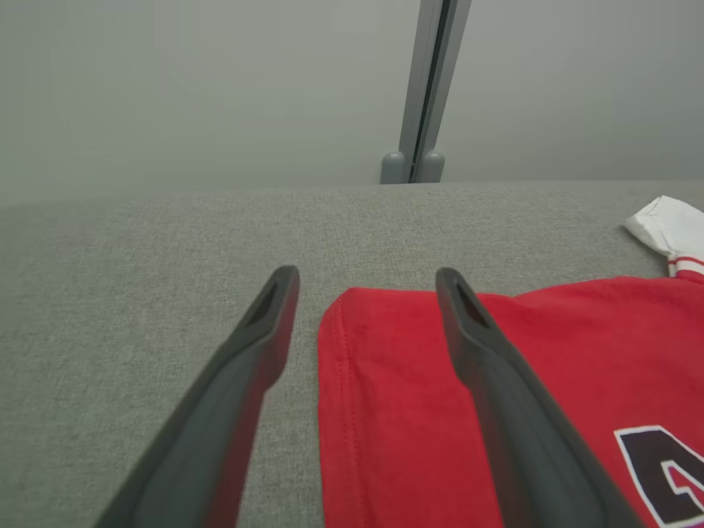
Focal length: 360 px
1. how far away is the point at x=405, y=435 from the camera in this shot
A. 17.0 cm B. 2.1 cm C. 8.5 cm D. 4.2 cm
A
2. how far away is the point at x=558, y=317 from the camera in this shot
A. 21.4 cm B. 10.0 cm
A
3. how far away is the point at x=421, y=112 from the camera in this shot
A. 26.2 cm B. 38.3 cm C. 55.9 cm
C
